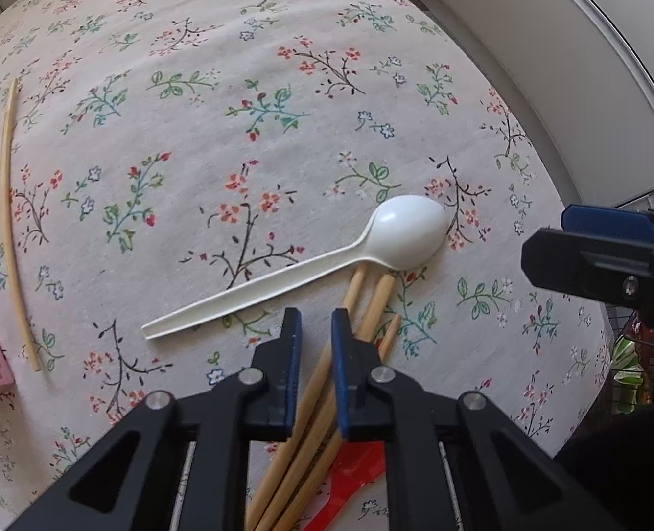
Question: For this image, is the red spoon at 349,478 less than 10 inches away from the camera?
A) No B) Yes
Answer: B

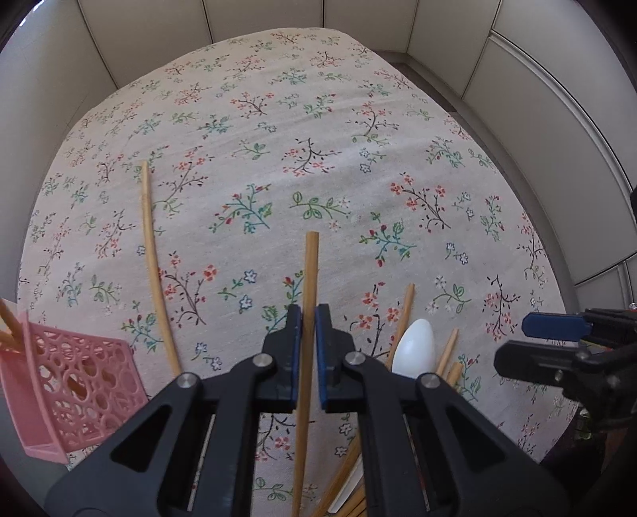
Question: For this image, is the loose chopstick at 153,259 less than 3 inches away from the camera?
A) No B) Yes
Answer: A

